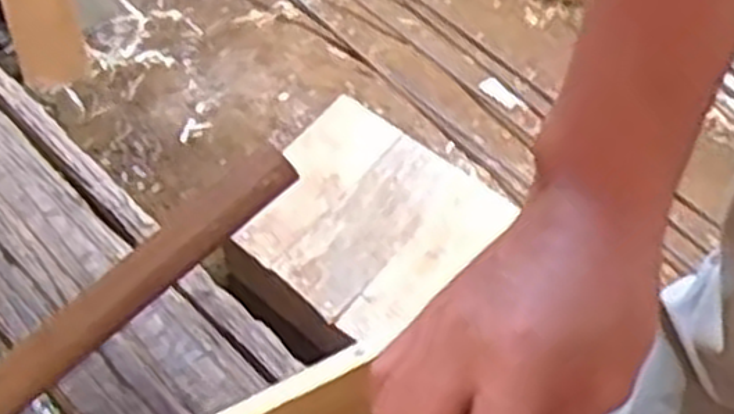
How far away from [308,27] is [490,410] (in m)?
1.259

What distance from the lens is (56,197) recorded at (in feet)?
1.931

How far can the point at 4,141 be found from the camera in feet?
2.051

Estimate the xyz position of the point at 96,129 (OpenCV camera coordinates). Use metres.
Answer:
(-0.362, -0.104, 1.367)

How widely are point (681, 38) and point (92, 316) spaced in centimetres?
27.0

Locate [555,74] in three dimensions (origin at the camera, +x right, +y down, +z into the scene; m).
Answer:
(0.267, -0.190, 1.551)

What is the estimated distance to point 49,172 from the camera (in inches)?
23.85

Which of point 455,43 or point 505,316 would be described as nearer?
point 505,316

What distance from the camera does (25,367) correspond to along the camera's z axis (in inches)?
18.03

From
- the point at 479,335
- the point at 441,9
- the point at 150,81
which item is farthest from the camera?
the point at 441,9

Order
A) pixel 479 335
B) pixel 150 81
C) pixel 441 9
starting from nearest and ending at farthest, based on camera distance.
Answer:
pixel 479 335 → pixel 150 81 → pixel 441 9

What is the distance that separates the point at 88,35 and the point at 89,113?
14.2 centimetres

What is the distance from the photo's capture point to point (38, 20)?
1415 millimetres

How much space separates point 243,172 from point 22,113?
0.222 m

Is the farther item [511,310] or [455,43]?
[455,43]

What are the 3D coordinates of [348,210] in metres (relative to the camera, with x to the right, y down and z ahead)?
(-0.021, 0.004, 1.154)

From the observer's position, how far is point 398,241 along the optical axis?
112.2cm

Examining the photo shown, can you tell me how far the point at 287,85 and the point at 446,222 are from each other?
0.347m

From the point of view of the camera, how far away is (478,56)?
1536 mm

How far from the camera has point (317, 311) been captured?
42.10 inches

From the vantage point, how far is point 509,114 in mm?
1468

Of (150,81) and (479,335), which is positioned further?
(150,81)

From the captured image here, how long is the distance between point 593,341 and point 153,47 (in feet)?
3.980
